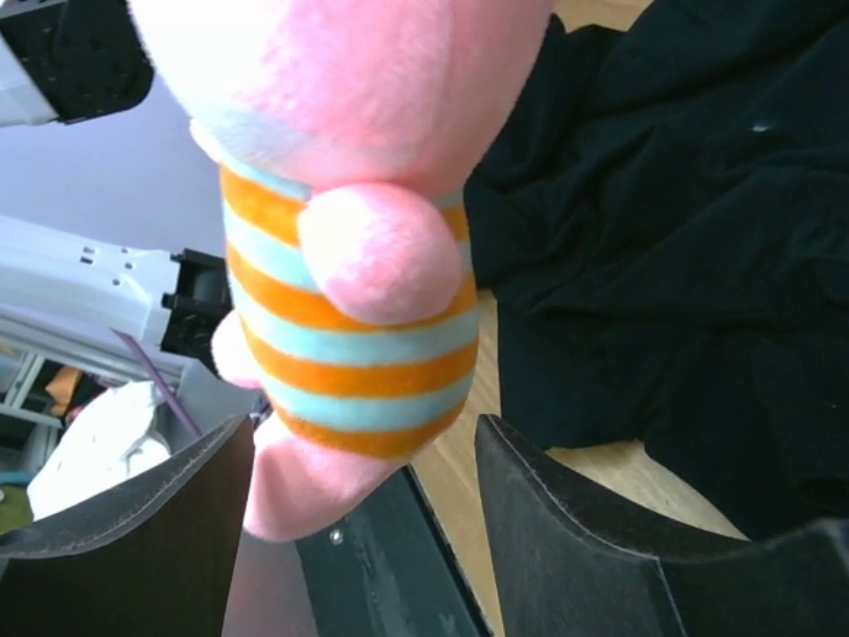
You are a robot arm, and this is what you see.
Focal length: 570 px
(1) which way from the black garment @ (x=660, y=193) is the gripper in the image, left or right?
Solution: left
(2) in the frame, does the black garment @ (x=660, y=193) sit left or right of the pale pink stuffed toy @ (x=347, y=115)?
Solution: right
(3) In this wrist-camera image, is the pale pink stuffed toy @ (x=347, y=115) closer to the camera than the black garment @ (x=660, y=193) or farther from it?
Solution: closer
